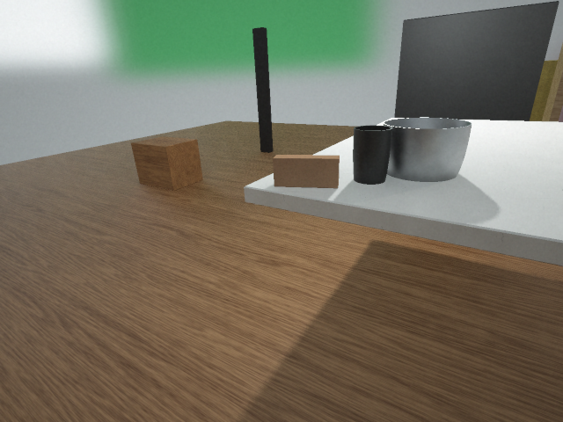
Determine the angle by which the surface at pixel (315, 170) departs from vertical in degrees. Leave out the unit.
0
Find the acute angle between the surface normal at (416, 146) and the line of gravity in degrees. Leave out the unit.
88
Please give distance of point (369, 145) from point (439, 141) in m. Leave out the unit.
0.105
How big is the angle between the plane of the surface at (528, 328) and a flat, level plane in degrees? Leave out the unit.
0
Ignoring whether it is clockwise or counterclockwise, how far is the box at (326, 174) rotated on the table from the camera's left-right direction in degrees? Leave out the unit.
12
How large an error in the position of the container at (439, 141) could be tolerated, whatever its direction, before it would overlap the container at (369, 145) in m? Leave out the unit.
0.006
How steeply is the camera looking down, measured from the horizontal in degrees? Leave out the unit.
23
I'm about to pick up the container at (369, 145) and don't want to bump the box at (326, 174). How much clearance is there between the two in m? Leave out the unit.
0.027
